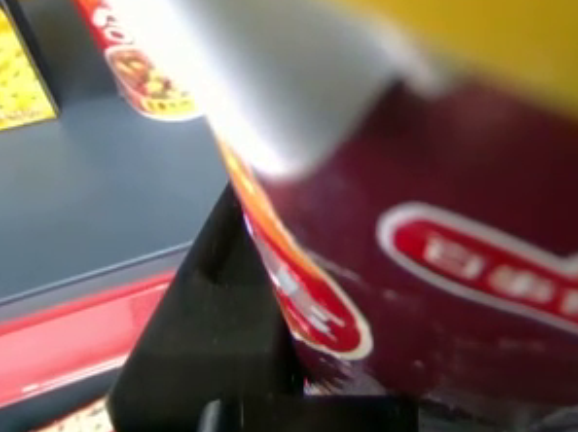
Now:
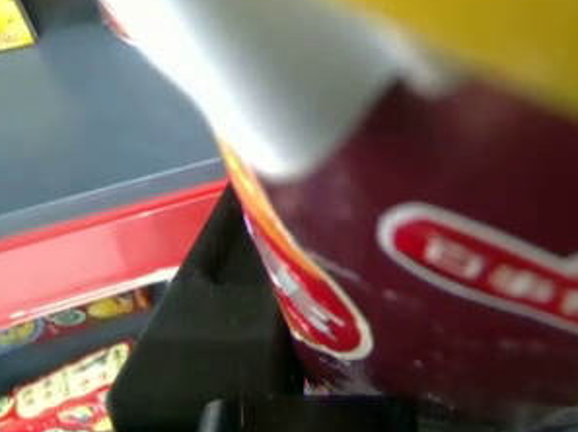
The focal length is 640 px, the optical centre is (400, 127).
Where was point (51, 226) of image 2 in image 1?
[75, 299]
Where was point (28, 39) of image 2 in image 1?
[50, 114]
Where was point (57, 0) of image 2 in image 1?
[77, 76]
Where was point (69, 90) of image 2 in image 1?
[88, 163]
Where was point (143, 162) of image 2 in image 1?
[159, 235]
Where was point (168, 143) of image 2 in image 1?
[182, 215]
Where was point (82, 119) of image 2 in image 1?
[102, 193]
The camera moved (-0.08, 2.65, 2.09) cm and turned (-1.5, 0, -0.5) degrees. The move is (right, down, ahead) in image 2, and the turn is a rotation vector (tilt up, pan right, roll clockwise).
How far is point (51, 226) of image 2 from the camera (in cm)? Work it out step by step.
In image 1: (75, 299)
Lens distortion: small
With the camera's turn undone = (75, 299) rotated by (1.5, 0, 0.5) degrees = (76, 278)
Parallax in y = 278 - 226 = 52 px
Pixels from centre = 278 - 127 = 151 px
Depth = (focal length * move down - pixels from centre * move ahead) / parallax = (640 * 2.65 - 151 * 2.09) / 52 = (1696 - 315.59) / 52 = 1380.41 / 52 = 26.5 cm
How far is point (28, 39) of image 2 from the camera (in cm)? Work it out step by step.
In image 1: (50, 114)
Lens distortion: small
With the camera's turn undone = (50, 114) rotated by (1.5, 0, 0.5) degrees = (50, 94)
Parallax in y = 94 - 39 = 55 px
Pixels from centre = 94 - 127 = -33 px
Depth = (focal length * move down - pixels from centre * move ahead) / parallax = (640 * 2.65 - (-33) * 2.09) / 55 = (1696 - (-68.97)) / 55 = 1764.97 / 55 = 32.1 cm
